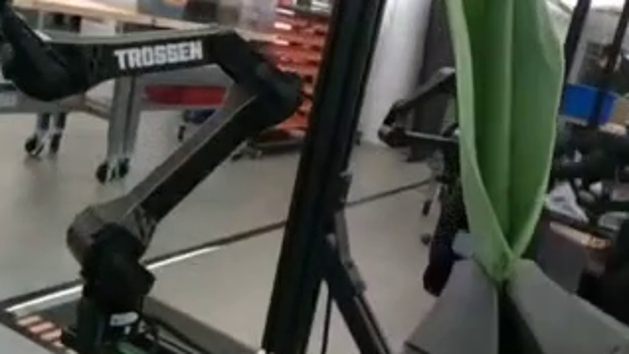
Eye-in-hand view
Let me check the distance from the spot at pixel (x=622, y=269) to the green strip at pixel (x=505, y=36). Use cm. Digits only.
17.5

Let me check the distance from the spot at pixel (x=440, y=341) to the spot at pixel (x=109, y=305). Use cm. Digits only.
74.0

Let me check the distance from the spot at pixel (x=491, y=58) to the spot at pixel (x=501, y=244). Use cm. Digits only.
2.9

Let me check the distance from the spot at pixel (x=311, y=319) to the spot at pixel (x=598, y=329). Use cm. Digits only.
56.4

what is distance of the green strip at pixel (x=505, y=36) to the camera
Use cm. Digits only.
9.5

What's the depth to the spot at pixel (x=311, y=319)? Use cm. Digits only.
62.4

